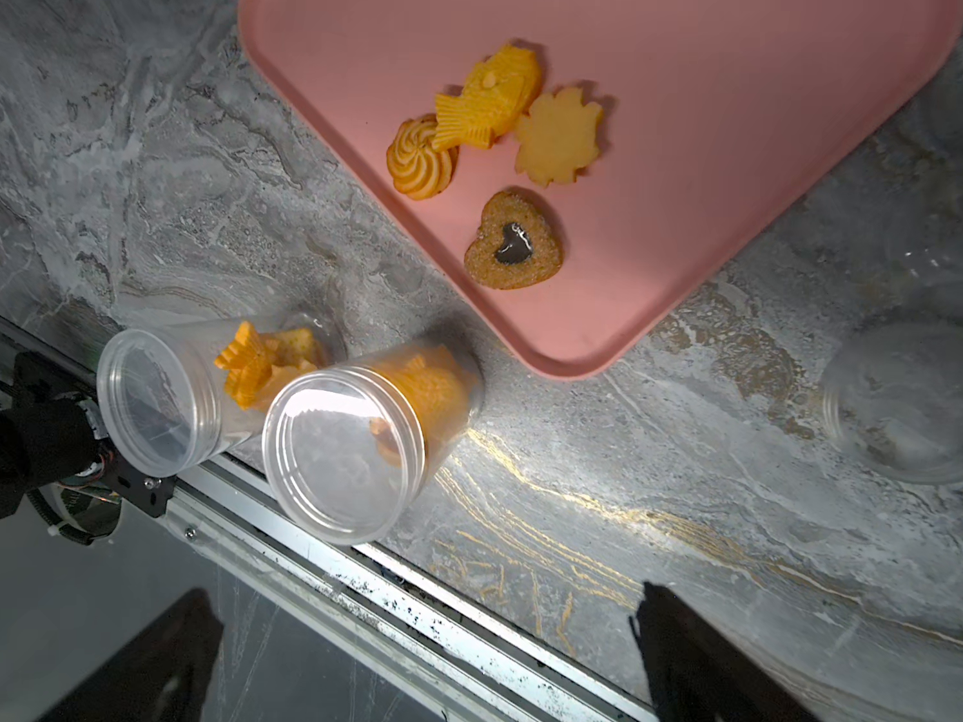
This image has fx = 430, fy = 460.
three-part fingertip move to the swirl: 8 mm left; 73 mm up; 203 mm forward
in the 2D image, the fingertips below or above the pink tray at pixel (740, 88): below
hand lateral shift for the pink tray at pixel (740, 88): 141 mm right
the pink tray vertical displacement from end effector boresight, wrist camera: 107 mm up
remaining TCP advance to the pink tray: 172 mm
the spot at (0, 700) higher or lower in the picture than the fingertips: lower
